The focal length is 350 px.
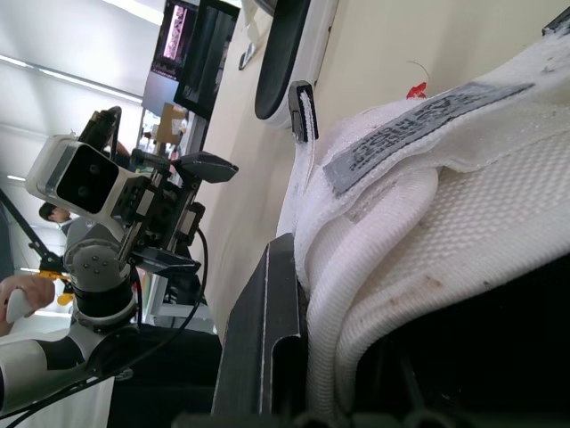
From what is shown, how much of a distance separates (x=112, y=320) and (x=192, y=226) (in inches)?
6.79

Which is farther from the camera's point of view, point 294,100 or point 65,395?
point 65,395

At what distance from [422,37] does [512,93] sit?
129mm

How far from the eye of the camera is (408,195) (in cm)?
6.0

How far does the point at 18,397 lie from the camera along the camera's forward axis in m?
0.32

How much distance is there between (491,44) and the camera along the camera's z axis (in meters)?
0.13

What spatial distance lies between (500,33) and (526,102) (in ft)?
0.30

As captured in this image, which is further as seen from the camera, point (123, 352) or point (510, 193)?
point (123, 352)

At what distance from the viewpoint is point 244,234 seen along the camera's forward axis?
351 mm

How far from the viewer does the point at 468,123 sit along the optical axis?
0.199 feet

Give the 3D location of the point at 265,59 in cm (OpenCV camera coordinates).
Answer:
(-1.8, -15.4, 33.6)

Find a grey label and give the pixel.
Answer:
(419, 129)

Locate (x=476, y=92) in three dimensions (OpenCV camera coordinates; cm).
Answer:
(3.7, -2.4, 6.6)

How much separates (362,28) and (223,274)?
0.27 meters

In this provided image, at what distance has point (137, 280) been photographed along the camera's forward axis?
38.2 cm

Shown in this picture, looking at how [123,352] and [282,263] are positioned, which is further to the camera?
[123,352]

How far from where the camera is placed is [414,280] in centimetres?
5.6

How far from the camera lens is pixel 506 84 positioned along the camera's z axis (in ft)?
0.21
